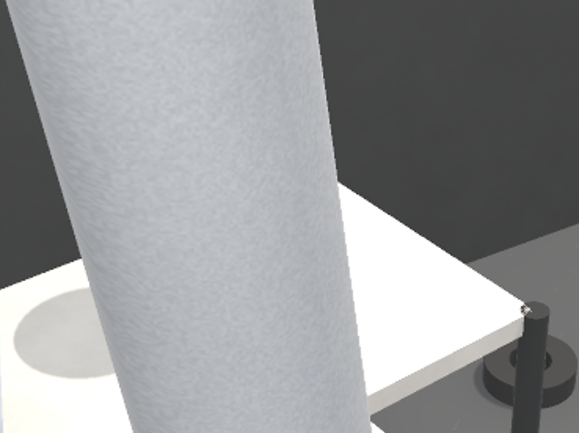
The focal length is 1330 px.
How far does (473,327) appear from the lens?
71.9cm

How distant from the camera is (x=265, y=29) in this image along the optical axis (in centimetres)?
24.7

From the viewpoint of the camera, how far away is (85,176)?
0.264m

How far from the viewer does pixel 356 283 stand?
0.759m
